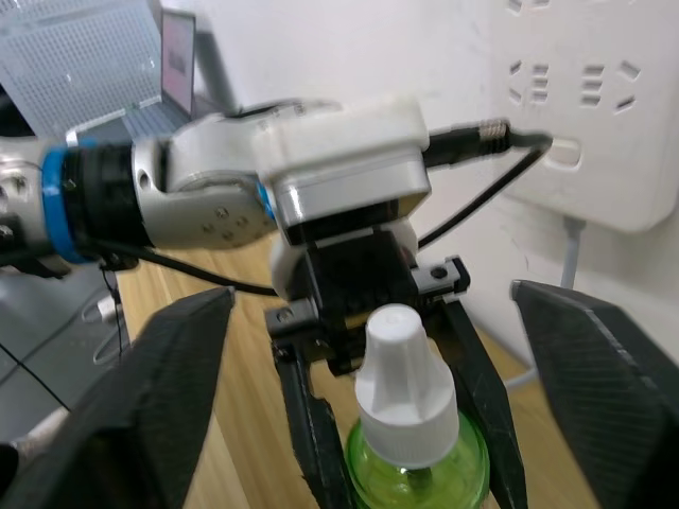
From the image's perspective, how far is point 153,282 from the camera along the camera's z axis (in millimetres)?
520

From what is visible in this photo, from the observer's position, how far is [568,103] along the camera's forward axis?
20.9cm

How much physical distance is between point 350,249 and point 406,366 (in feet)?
0.179

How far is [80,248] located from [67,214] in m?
0.017

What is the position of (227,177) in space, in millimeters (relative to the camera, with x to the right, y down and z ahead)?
(-52, -37, 193)

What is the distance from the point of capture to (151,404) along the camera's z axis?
61 mm

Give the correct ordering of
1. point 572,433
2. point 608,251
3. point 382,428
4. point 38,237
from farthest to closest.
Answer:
point 608,251, point 38,237, point 382,428, point 572,433

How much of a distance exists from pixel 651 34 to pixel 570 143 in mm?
60

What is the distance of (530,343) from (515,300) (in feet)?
0.036

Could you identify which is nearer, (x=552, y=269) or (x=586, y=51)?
(x=586, y=51)

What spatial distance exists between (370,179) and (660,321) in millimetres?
233

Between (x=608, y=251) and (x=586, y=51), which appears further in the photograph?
(x=608, y=251)

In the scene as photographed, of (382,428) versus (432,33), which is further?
(432,33)

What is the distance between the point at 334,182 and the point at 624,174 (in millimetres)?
168

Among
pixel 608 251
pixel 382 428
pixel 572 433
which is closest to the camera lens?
pixel 572 433

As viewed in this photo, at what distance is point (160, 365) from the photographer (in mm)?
66

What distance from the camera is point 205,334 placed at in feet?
0.274

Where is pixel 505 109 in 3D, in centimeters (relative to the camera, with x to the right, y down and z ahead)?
(9.8, -8.6, 24.2)

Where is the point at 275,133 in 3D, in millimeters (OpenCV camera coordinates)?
(-17, -33, 110)

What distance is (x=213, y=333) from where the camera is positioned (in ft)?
0.291

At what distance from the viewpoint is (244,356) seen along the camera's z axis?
0.405 metres

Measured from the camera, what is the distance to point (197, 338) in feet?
0.261

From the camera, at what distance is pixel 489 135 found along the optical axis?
16.0 centimetres
